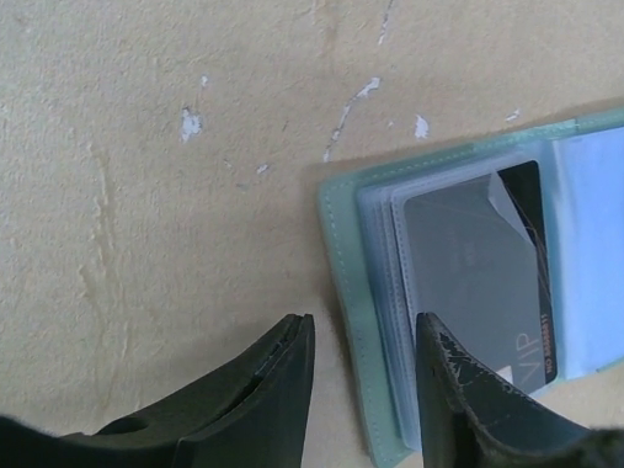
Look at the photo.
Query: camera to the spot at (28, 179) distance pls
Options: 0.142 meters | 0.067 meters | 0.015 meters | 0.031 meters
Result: 0.142 meters
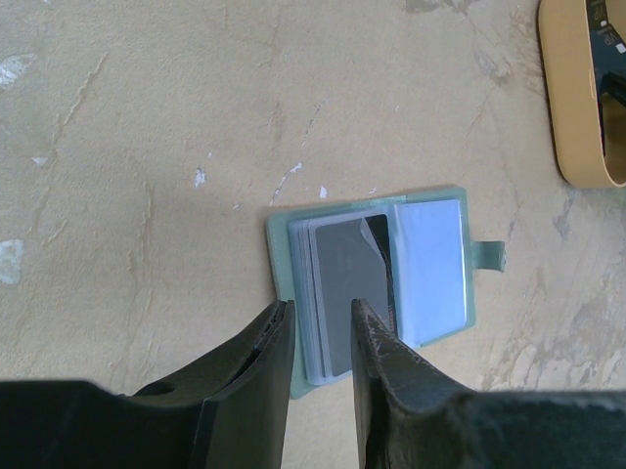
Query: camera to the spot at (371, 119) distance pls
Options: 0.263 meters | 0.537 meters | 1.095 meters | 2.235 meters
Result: 0.263 meters
